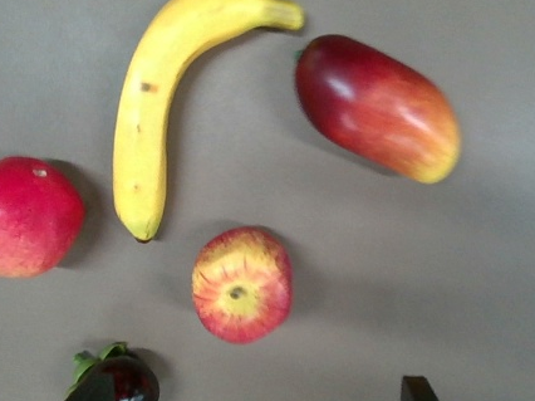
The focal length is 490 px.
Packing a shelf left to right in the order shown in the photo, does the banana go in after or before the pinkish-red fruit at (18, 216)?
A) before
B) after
B)
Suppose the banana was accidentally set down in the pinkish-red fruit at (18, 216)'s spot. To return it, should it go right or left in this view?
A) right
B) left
A)
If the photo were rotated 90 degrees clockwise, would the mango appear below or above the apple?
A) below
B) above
A)
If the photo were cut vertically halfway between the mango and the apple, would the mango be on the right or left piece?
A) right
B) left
A)
